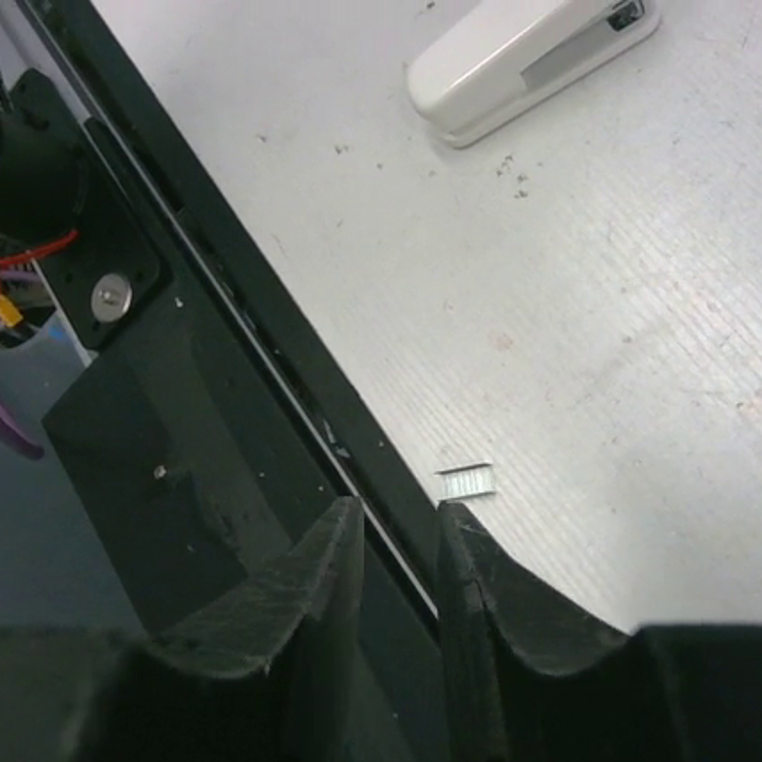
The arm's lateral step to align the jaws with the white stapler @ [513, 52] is 4 centimetres right.
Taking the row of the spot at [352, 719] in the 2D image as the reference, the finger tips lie above it.
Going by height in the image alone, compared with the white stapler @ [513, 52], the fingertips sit lower.
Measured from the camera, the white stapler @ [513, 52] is 28 centimetres away.
